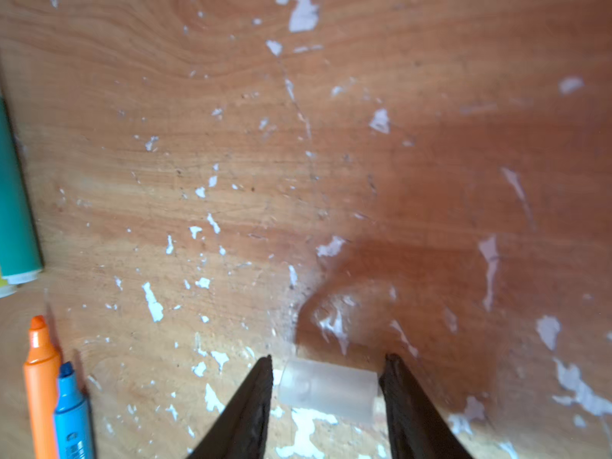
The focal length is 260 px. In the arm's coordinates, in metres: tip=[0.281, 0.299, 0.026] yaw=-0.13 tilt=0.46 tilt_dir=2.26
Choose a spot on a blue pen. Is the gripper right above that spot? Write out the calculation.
Blue pen: pixel (70, 413)
Where the gripper would land: (334, 352)
Error right in the picture: about -0.165 m
Error up in the picture: about -0.067 m
Picture right, in the arm's axes = (cos(yaw), sin(yaw)) = (cos(-0.13), sin(-0.13)) = (0.992, -0.130)
Picture up, in the arm's axes = (-sin(yaw), cos(yaw)) = (0.130, 0.992)
Move = error right * picture right + error up * picture up = -0.165 * (0.992, -0.130) + (-0.067) * (0.130, 0.992) = (-0.172, -0.045) m
New position = tip + move = (0.281, 0.299) + (-0.172, -0.045) = (0.109, 0.254) m
Length of the move = sqrt((-0.172)^2 + (-0.045)^2) = 0.178 m
Lined up (within 0.02 m)? 0.178 >= 0.02, so no
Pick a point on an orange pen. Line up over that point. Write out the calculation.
Orange pen: pixel (43, 364)
Where the gripper would land: (334, 352)
Error right in the picture: about -0.184 m
Error up in the picture: about -0.040 m
Picture right, in the arm's axes = (cos(yaw), sin(yaw)) = (cos(-0.13), sin(-0.13)) = (0.992, -0.130)
Picture up, in the arm's axes = (-sin(yaw), cos(yaw)) = (0.130, 0.992)
Move = error right * picture right + error up * picture up = -0.184 * (0.992, -0.130) + (-0.040) * (0.130, 0.992) = (-0.188, -0.016) m
New position = tip + move = (0.281, 0.299) + (-0.188, -0.016) = (0.093, 0.283) m
Length of the move = sqrt((-0.188)^2 + (-0.016)^2) = 0.189 m
Lined up before the move (within 0.02 m)? 0.189 >= 0.02, so no
